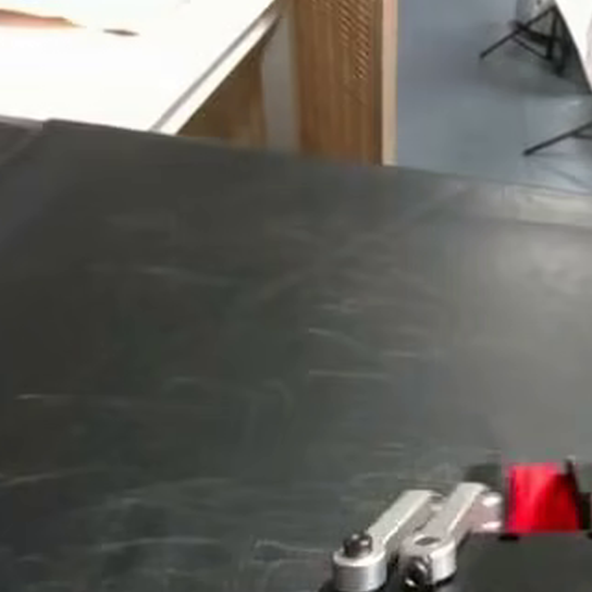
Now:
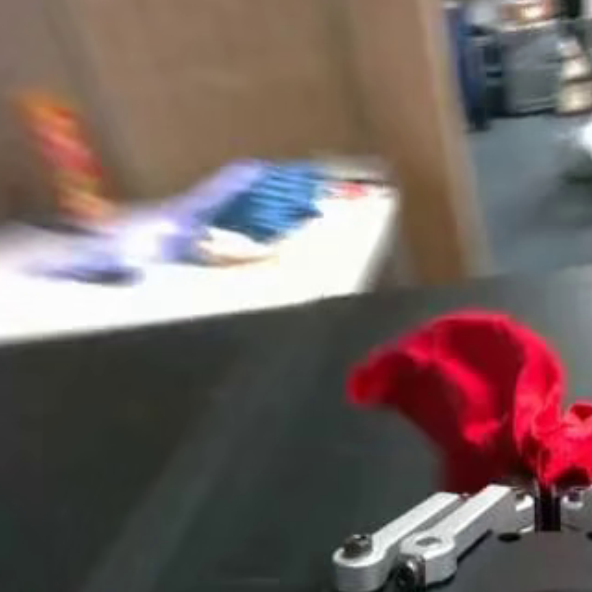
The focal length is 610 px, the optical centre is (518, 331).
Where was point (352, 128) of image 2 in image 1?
out of view
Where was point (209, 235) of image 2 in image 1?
out of view
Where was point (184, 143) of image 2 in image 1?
out of view
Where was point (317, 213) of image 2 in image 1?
out of view
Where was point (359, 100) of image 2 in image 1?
out of view
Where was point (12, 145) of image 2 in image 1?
out of view
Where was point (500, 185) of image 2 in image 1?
[443, 16]
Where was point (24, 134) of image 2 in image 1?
out of view
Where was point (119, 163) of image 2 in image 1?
out of view
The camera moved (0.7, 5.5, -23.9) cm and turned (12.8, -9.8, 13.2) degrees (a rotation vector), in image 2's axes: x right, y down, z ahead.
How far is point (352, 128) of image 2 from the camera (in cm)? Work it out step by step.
In image 1: out of view, so can't triangulate
Depth ≈ 133.3 cm
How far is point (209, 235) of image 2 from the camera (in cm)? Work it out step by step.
In image 1: out of view, so can't triangulate
Depth ≈ 77.7 cm
